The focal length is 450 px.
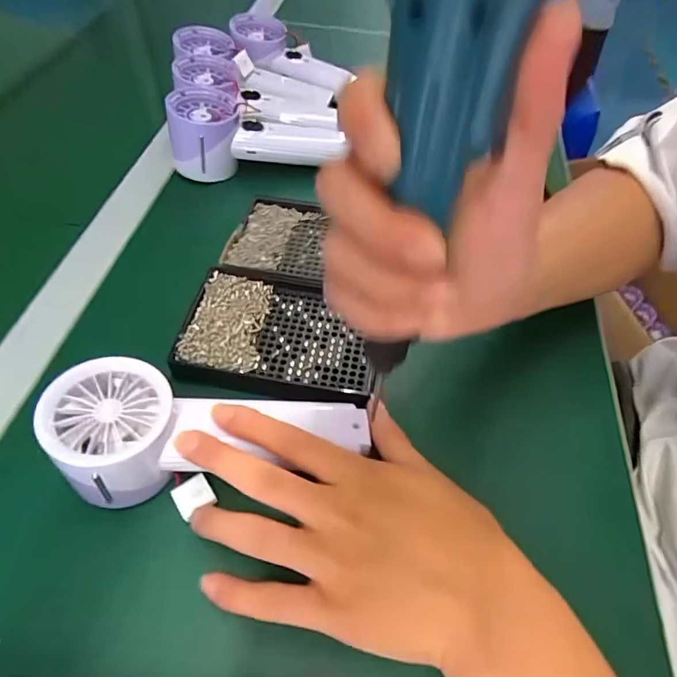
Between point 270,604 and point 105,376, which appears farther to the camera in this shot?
point 105,376

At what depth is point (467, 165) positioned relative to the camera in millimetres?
161

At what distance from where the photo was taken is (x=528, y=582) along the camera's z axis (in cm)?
20.1

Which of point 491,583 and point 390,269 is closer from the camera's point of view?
point 390,269

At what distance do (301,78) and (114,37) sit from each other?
2.626ft

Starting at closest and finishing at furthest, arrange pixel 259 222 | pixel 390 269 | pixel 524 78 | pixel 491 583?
pixel 524 78
pixel 390 269
pixel 491 583
pixel 259 222

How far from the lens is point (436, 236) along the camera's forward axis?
165 mm

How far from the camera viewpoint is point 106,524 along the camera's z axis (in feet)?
0.835

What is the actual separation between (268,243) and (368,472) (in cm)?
21.6

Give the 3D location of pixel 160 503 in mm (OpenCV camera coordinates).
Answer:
(-104, 96, 262)

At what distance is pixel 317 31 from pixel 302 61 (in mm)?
215

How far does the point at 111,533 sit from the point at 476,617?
19.6 centimetres

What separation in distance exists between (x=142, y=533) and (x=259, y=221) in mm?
249

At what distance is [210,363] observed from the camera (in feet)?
0.981

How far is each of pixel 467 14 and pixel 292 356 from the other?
223 millimetres

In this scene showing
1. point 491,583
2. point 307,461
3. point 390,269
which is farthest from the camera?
point 307,461

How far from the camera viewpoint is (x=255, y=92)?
0.467 meters

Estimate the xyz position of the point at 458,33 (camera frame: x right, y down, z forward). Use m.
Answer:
(0.036, -0.091, 0.134)

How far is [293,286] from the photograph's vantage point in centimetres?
34.5

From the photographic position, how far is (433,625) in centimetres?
19.4

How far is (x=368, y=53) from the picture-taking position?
71.6 cm

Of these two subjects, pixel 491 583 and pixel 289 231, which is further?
pixel 289 231

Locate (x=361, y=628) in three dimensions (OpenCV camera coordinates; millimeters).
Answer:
(11, 134, 208)
